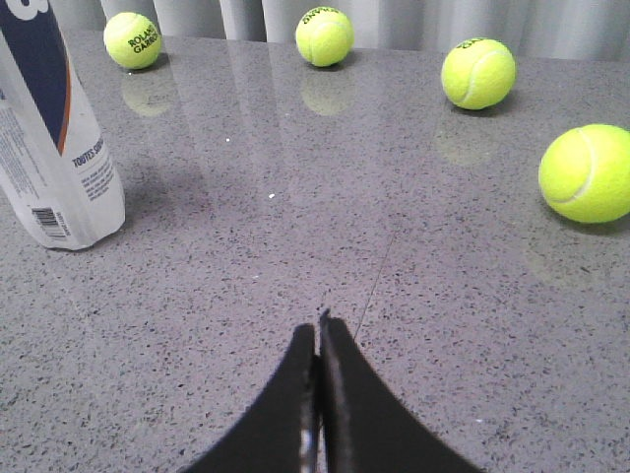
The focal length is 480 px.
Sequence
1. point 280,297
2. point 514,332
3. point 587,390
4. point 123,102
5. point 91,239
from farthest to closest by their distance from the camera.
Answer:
point 123,102 > point 91,239 > point 280,297 > point 514,332 > point 587,390

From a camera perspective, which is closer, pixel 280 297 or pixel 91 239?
pixel 280 297

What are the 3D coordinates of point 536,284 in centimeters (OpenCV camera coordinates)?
(14.1, 3.7, 30.6)

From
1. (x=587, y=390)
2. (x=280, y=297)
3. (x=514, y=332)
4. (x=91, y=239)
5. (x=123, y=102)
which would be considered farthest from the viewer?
(x=123, y=102)

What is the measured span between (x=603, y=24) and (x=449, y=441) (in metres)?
0.54

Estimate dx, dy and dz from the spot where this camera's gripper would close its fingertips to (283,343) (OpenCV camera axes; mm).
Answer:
(-20, 37, 168)

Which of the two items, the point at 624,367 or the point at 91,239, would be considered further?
the point at 91,239

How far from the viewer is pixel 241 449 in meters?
0.07

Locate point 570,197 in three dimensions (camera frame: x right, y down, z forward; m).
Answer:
(0.171, -0.018, 0.323)

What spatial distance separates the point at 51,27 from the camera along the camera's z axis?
0.939ft

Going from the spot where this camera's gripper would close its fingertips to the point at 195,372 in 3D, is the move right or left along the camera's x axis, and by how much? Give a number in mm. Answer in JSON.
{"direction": "left", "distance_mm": 68}

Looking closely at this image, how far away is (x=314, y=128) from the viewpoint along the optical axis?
48.1 cm

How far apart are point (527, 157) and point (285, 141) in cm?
21.6

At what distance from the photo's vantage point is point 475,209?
0.37 metres

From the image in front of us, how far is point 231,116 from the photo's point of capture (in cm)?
51.5

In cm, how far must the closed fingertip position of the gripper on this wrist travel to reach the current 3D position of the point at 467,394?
16.5

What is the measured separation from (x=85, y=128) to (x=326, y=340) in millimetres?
285

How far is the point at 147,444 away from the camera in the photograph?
24.2cm

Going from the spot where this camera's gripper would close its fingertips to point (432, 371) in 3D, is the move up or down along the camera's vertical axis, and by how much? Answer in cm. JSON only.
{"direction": "down", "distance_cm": 4.7}

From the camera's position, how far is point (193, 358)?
28.0 centimetres

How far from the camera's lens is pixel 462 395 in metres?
0.25

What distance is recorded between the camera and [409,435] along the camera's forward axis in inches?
2.71

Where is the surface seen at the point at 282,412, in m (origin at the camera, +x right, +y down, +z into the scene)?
(-0.005, 0.029, 0.076)

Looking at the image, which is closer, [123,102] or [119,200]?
[119,200]

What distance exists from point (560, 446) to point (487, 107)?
34.8 centimetres

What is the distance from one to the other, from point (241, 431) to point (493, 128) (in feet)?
1.46

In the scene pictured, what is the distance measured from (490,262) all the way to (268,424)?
0.917 ft
